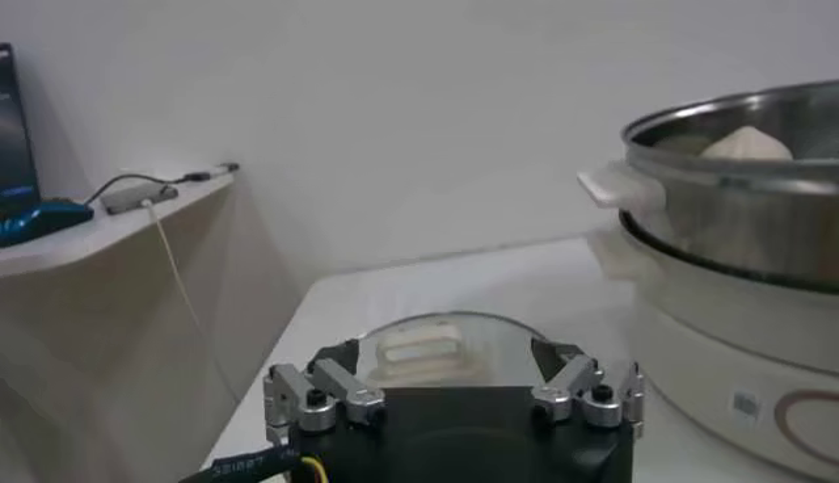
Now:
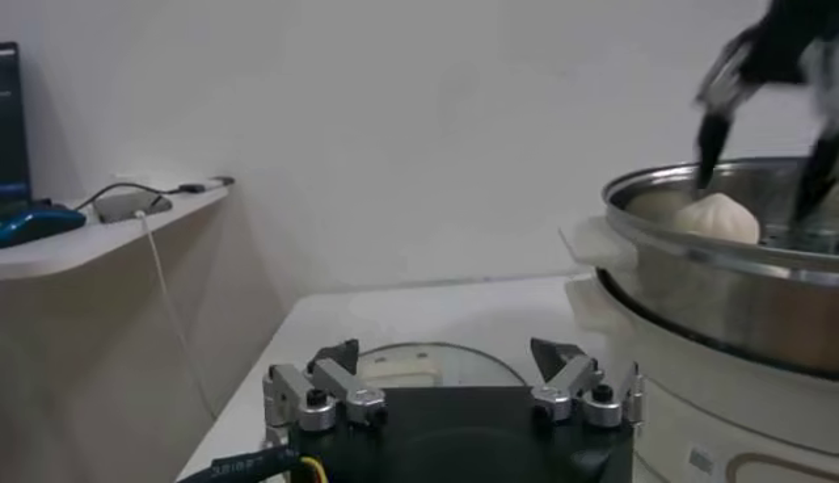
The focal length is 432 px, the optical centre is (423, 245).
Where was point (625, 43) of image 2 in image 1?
out of view
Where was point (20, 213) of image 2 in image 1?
[28, 210]
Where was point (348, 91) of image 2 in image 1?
[345, 61]
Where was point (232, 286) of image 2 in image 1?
[247, 273]
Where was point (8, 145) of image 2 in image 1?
[13, 147]
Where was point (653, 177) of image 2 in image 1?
[677, 117]
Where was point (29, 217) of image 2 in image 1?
[36, 213]
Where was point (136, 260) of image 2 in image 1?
[148, 249]
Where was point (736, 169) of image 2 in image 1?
[765, 102]
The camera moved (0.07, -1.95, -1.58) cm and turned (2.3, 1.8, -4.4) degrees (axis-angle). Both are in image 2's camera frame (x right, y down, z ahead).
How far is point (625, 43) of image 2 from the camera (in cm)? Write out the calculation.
Match in image 1: out of view, so can't triangulate
Depth by eye ≈ 62.3 cm
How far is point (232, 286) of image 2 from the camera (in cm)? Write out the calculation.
Match in image 1: (247, 273)
Lens distortion: small
Without the rotation = (247, 273) rotated by (-2.3, -1.8, 4.4) degrees = (228, 277)
Shift in y = 277 - 286 = -9 px, too small to triangulate
Depth by eye ≈ 78.9 cm
